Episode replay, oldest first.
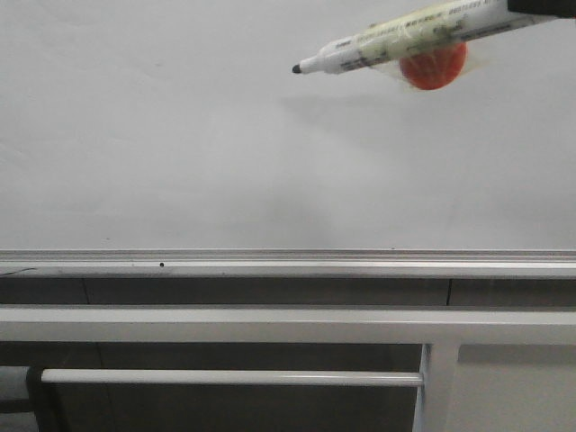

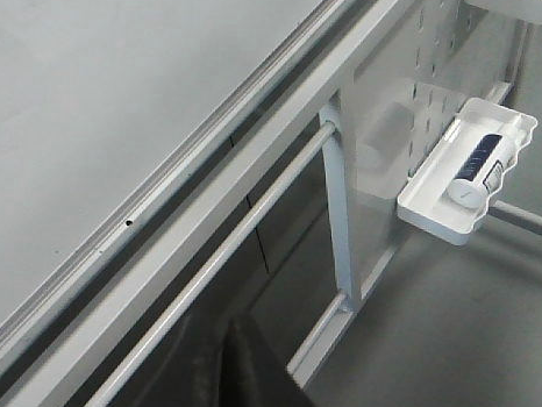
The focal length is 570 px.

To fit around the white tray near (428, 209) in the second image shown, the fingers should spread 3.6 in.
